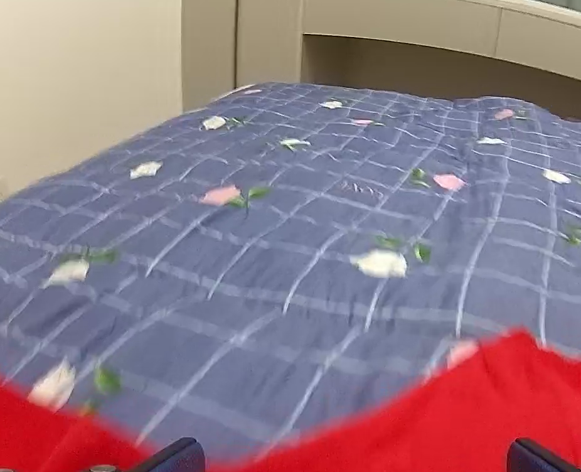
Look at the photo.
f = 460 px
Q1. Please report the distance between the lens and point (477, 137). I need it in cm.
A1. Approximately 80.8 cm.

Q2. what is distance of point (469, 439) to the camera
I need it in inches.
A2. The depth is 8.2 in.

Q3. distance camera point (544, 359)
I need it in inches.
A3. Its depth is about 10.2 in.

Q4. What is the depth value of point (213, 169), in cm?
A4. Roughly 61.9 cm from the viewpoint.

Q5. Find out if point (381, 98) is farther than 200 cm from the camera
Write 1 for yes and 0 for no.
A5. 0

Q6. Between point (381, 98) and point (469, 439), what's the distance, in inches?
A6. About 38.1 in, straight-line.

